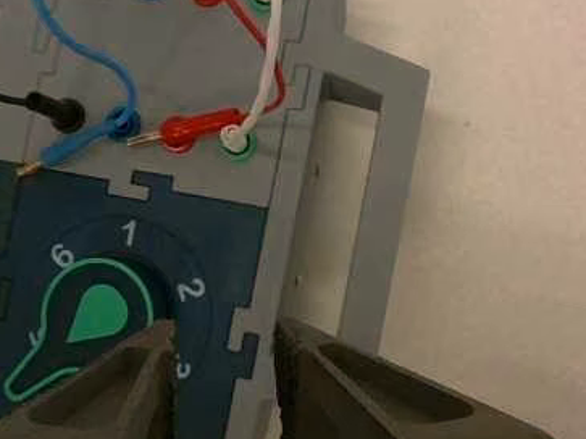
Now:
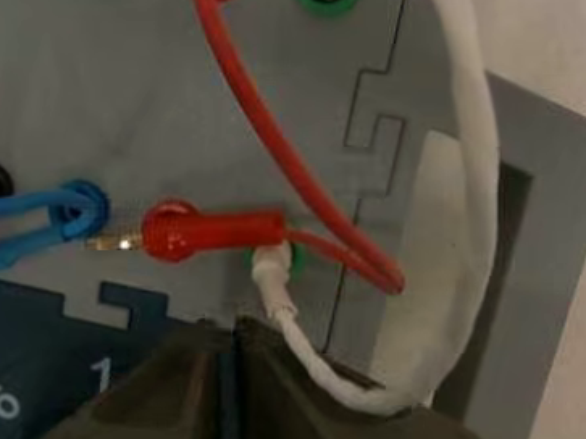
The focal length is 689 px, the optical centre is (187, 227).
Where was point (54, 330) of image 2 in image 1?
[101, 204]
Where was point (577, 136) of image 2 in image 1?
[402, 68]
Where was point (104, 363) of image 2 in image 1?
[130, 225]
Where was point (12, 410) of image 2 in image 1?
[67, 261]
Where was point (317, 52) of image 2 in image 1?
[262, 32]
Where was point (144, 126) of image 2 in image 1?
[164, 76]
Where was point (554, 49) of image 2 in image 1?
[435, 82]
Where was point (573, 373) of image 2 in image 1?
[472, 310]
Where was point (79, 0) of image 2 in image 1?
[132, 9]
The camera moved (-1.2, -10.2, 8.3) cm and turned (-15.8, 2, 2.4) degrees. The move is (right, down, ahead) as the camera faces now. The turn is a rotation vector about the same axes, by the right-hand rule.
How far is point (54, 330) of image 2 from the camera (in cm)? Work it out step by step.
Match in image 1: (101, 204)
Lens distortion: small
Corrected for the turn = (101, 204) rotated by (15.8, -2, -2.4) degrees = (66, 11)
Shift in y = 11 - 330 = -319 px
Pixels from centre = 11 - 227 = -216 px
Depth = (focal length · move down - pixels from centre · move ahead) / shift = (689 · (-10.2) - (-216) · 8.3) / (-319) = (-7027.8 - (-1792.8)) / (-319) = -5235 / (-319) = 16.4 cm
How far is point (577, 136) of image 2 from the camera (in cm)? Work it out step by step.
Match in image 1: (402, 68)
Lens distortion: small
Corrected for the turn = (402, 68) rotated by (15.8, -2, -2.4) degrees = (387, -158)
Shift in y = -158 - 136 = -294 px
Pixels from centre = -158 - 227 = -385 px
Depth = (focal length · move down - pixels from centre · move ahead) / shift = (689 · (-10.2) - (-385) · 8.3) / (-294) = (-7027.8 - (-3195.5)) / (-294) = -3832.3 / (-294) = 13.0 cm
